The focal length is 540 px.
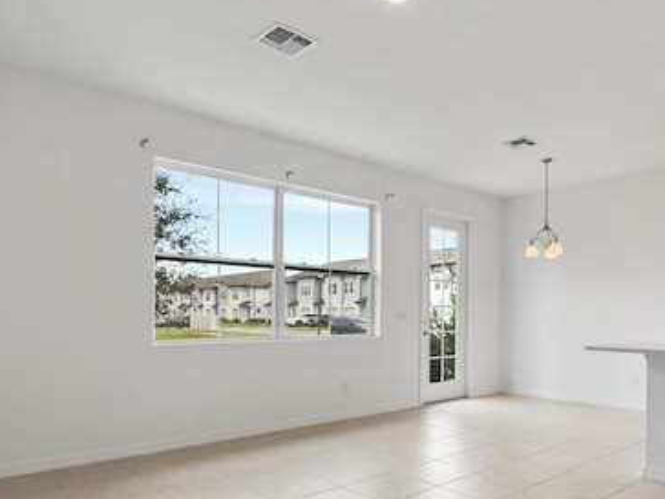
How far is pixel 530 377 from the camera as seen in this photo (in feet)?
22.5

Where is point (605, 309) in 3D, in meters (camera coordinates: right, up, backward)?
(3.32, -0.72, -6.09)

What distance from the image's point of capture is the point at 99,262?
14.5 feet

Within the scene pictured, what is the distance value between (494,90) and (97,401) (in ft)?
12.3

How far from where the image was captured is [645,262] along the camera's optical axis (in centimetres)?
575

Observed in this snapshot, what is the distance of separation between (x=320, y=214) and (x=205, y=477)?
9.52 feet

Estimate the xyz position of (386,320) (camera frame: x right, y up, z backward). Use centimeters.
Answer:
(63, -81, -604)

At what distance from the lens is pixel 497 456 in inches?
158

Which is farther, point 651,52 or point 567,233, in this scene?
point 567,233

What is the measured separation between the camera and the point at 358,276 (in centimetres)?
601

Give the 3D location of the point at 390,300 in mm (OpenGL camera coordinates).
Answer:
(675, -591, -6096)

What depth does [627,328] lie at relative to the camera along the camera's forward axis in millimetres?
5864

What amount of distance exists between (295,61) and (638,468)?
3734mm

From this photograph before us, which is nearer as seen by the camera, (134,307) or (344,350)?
(134,307)

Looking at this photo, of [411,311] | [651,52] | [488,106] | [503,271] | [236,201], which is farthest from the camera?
[503,271]

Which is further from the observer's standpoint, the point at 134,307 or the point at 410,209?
the point at 410,209

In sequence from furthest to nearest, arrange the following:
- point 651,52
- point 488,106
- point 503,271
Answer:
point 503,271 > point 488,106 > point 651,52

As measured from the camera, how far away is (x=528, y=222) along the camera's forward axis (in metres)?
7.12

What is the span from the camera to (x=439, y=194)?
6772mm

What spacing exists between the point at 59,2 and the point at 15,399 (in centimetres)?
254

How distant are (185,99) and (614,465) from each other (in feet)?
14.3

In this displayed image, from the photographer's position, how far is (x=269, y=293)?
5355 mm

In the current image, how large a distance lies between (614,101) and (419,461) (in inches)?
125
